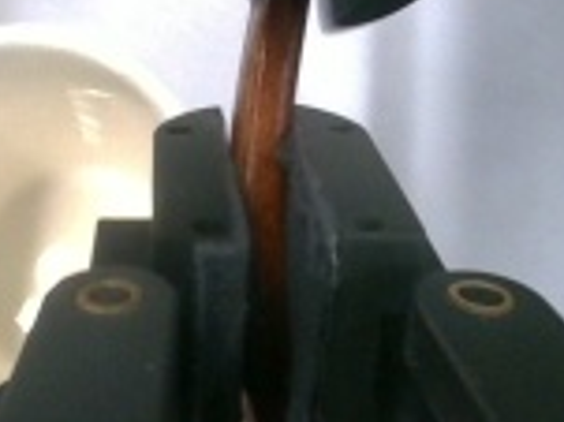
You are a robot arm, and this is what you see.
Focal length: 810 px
Estimate the true distance between pixel x=345, y=222 and the thin brown strip at x=263, y=87. [cm] Answer in a sentence.
As the crow flies, pixel x=345, y=222 to the thin brown strip at x=263, y=87 is 2.2 cm.

Camera distance of pixel x=431, y=173? [cm] Tell me briefly.
The scene depth at pixel x=431, y=173 is 20.3 cm.

Where along the depth axis is the thin brown strip at x=263, y=87, counting from the camera? [cm] Answer in a sentence.
The camera's distance to the thin brown strip at x=263, y=87 comes out to 8.6 cm.

What is the depth value of pixel x=50, y=125? [cm] Tell me briefly.
The distance from the camera to pixel x=50, y=125 is 15.8 cm.

